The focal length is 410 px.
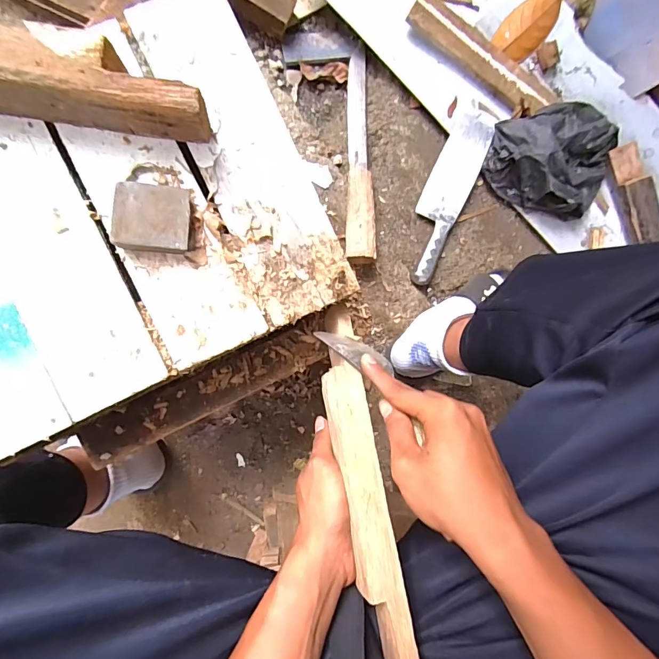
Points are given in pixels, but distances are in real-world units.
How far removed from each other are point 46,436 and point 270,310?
204 millimetres

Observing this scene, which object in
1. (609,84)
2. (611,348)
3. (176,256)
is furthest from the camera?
(609,84)

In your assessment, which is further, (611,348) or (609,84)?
(609,84)

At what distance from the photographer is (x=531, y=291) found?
1.444ft

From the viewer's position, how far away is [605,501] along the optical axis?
0.271 meters

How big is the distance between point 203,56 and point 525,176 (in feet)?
1.790

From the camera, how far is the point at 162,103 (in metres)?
0.290

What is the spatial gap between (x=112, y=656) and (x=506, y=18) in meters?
0.951

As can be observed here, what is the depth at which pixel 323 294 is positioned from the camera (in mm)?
358

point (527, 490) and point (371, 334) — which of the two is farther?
point (371, 334)

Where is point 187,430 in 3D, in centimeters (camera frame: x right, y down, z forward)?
(-23.1, 16.3, 67.3)

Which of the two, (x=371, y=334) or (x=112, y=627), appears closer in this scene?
(x=112, y=627)

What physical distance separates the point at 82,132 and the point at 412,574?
46.3cm

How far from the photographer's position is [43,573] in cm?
26.1

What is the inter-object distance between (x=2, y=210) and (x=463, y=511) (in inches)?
16.33

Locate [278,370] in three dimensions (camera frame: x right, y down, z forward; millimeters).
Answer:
(-54, 42, 432)

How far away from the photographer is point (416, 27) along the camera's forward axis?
66.5 cm

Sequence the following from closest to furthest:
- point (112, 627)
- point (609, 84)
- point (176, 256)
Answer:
point (112, 627) → point (176, 256) → point (609, 84)

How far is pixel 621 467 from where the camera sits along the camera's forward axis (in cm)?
27.2

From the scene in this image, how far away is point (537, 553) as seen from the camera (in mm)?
258

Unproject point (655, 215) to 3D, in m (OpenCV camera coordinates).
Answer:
(0.579, -0.203, 0.738)

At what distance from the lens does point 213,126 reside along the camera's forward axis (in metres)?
0.347

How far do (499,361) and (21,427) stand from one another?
0.451 metres
